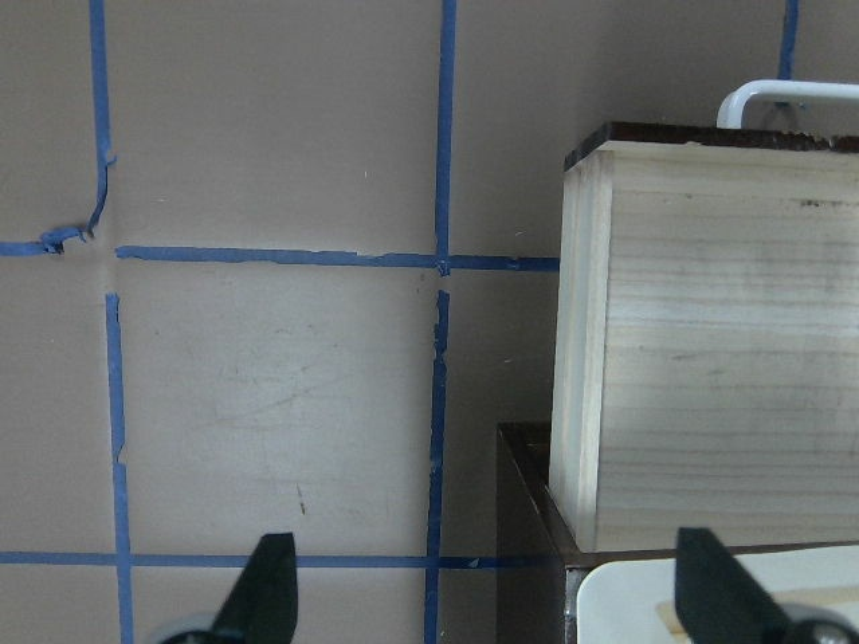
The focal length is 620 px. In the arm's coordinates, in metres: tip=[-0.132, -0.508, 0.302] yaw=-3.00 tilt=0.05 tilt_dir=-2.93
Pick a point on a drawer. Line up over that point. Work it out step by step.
Drawer: at (712, 337)
Spot straight below the gripper: (432, 355)
Error right in the image ≈ 0.156 m
Error up in the image ≈ 0.025 m
Image right, in the arm's axes = (cos(yaw), sin(yaw)) = (cos(-3.00), sin(-3.00)) = (-0.990, -0.141)
Image up, in the arm's axes = (-sin(yaw), cos(yaw)) = (0.141, -0.990)
Move = error right × image right + error up × image up = 0.156 × (-0.990, -0.141) + 0.025 × (0.141, -0.990) = (-0.151, -0.047) m
New position = tip + move = (-0.132, -0.508) + (-0.151, -0.047) = (-0.283, -0.555) m
Distance to move = √((-0.151)² + (-0.047)²) = 0.158 m
Already lined up (within 0.02 m)? 0.158 ≥ 0.02, so no
